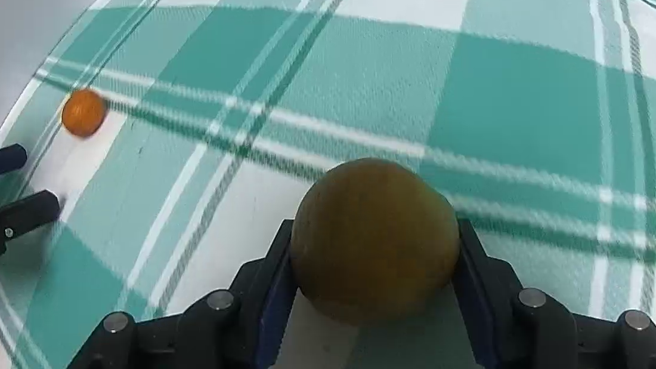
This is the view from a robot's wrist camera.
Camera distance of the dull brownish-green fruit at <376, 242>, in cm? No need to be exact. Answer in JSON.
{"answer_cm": 9}

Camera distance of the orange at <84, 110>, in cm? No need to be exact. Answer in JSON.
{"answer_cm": 17}

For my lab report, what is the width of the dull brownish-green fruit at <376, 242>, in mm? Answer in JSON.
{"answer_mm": 44}

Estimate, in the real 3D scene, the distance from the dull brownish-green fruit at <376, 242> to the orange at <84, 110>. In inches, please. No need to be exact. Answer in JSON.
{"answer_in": 8}

